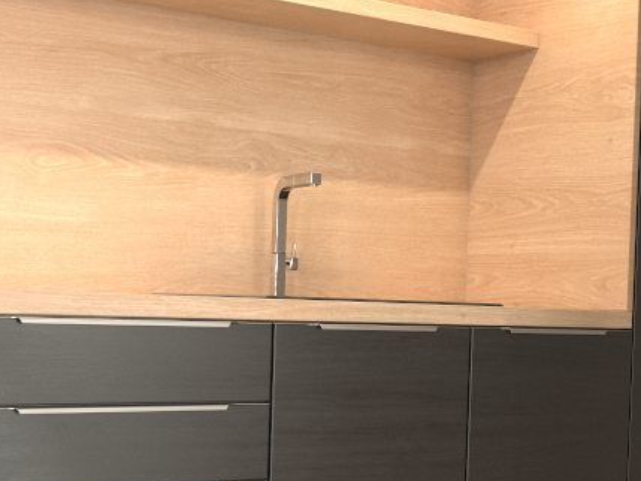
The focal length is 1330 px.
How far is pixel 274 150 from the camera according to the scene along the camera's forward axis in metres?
3.28

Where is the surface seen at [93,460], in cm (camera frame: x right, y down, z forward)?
(-41, 40, 236)

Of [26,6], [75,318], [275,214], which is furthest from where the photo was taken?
[275,214]

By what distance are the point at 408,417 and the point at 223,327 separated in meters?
0.48

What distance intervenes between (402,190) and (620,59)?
659 mm

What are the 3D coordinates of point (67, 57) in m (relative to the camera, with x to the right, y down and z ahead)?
(-0.56, -0.40, 2.99)

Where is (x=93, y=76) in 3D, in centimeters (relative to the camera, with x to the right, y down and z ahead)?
(-51, -36, 302)

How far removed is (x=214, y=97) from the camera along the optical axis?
319 centimetres

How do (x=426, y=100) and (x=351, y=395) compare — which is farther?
(x=426, y=100)

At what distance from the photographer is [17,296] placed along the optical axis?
2.29m

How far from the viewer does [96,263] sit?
301 cm

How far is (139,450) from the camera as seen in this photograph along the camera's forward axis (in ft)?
7.90

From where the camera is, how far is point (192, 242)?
3.15 meters

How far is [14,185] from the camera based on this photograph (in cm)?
291

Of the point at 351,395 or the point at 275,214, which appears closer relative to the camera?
the point at 351,395

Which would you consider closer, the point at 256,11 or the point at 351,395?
the point at 351,395

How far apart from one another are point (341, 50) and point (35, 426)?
1.47 metres

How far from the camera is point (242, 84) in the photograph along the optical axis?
3237 mm

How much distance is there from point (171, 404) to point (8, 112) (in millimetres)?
828

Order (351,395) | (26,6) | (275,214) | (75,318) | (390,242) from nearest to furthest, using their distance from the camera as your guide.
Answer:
(75,318)
(351,395)
(26,6)
(275,214)
(390,242)

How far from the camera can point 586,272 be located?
3235 mm

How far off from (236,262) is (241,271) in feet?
0.08

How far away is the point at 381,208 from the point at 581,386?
0.75m
